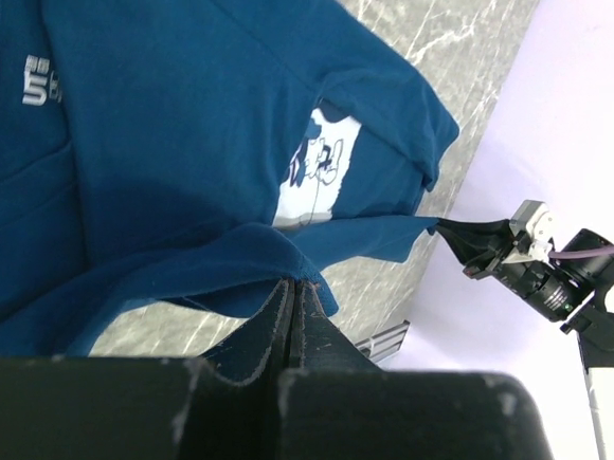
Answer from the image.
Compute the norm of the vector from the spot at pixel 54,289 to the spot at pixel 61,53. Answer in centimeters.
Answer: 13.4
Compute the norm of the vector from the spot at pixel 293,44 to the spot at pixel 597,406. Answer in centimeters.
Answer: 52.1
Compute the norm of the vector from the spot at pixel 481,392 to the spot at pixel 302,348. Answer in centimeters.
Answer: 5.6
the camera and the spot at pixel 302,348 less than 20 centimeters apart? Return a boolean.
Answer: true
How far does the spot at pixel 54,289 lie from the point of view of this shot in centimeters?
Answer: 24.9
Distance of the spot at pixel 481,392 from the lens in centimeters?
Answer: 3.2
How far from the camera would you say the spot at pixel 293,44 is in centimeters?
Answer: 31.2
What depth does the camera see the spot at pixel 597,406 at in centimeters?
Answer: 47.4
